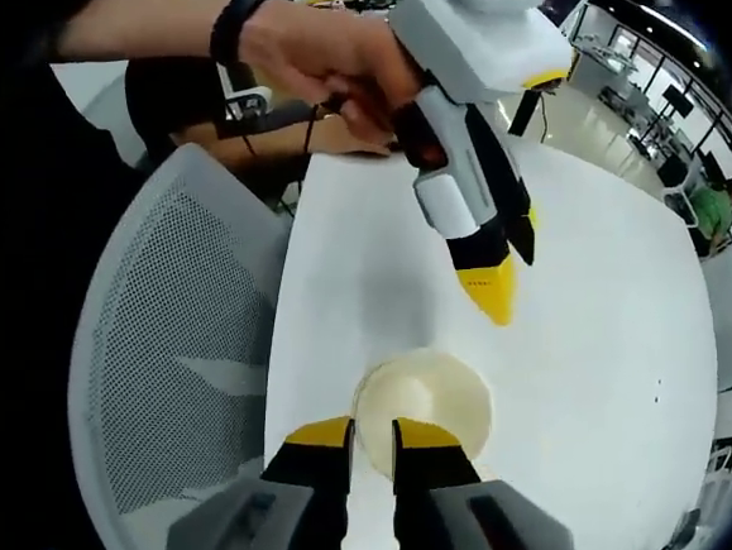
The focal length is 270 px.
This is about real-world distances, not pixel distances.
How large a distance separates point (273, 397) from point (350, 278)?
5.95 inches

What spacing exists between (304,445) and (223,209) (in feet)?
0.80

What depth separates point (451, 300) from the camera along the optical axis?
0.911 ft

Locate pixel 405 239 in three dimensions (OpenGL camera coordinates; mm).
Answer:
(46, 42, -308)

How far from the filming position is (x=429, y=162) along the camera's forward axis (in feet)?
0.36

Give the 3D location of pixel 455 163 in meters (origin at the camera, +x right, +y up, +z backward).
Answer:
(0.038, 0.047, -0.101)

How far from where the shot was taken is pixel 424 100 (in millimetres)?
93

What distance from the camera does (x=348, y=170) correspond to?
35.4cm

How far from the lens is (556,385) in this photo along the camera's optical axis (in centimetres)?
23.4

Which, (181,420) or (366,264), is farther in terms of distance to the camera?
(366,264)

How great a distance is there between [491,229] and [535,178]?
36.4 cm

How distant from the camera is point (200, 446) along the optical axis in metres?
0.20

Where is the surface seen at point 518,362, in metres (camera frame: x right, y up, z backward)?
(0.170, -0.095, -0.248)

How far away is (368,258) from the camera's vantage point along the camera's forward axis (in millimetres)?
298

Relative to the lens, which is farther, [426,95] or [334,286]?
[334,286]

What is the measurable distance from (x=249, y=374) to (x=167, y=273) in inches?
5.89

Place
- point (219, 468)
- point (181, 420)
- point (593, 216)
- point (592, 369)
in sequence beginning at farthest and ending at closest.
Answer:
point (593, 216)
point (592, 369)
point (219, 468)
point (181, 420)

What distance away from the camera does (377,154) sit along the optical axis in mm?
368

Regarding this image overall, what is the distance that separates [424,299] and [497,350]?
10.1cm

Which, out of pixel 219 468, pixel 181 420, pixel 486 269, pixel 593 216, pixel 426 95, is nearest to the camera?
pixel 426 95

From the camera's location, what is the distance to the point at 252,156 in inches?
14.65

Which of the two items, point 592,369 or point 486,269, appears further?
point 592,369

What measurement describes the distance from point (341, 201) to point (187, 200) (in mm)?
189
